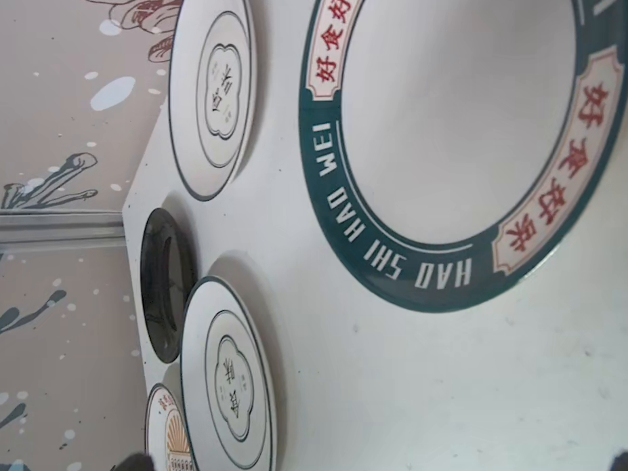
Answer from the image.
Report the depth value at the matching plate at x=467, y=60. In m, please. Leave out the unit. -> 0.178
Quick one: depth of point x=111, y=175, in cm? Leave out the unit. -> 67.0
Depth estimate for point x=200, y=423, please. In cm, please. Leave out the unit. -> 44.2
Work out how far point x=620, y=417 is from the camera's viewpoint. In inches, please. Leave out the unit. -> 5.4
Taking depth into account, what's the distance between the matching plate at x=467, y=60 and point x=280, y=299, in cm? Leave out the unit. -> 20.5
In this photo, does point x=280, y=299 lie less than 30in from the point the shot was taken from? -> Yes
